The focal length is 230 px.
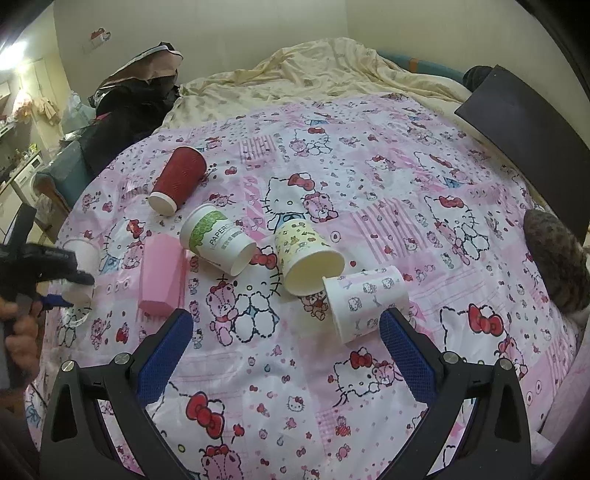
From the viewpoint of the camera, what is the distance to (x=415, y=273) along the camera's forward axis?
0.243 metres

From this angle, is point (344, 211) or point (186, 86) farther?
point (186, 86)

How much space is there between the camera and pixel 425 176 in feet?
1.179

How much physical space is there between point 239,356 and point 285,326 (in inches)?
2.46

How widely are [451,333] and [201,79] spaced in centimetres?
168.6

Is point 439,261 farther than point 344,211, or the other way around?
point 344,211

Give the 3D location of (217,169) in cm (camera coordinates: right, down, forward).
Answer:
(-15.0, -16.6, 46.4)

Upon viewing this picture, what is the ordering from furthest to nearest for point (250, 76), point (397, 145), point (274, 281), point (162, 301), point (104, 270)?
point (250, 76), point (397, 145), point (104, 270), point (274, 281), point (162, 301)

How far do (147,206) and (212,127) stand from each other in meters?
0.433

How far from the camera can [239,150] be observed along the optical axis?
50.1 centimetres

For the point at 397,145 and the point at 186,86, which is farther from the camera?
the point at 186,86

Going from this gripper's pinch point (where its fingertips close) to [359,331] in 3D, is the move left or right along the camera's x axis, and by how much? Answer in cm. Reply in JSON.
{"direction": "right", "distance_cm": 6.4}

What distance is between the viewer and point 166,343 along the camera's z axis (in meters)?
0.083

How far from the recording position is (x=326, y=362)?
0.212 metres

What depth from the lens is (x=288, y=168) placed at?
1.386 ft

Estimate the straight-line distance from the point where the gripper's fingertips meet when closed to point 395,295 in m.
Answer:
0.108

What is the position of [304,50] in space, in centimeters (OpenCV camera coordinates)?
(11.2, -118.3, 99.4)

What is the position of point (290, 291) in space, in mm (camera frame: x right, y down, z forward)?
(5, 51, 250)

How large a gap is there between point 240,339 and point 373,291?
0.499ft

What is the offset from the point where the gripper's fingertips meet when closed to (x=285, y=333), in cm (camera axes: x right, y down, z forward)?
(-0.1, 6.0, 10.7)

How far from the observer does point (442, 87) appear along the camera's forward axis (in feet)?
1.687

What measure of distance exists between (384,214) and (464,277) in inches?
5.74

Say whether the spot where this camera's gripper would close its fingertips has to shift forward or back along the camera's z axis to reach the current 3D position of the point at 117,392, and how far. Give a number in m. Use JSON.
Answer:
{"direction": "back", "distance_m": 0.083}

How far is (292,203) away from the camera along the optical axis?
36.1 centimetres

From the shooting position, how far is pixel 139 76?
0.734 meters

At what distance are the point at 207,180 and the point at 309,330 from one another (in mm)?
365

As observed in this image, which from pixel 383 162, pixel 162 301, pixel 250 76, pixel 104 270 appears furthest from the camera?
pixel 250 76
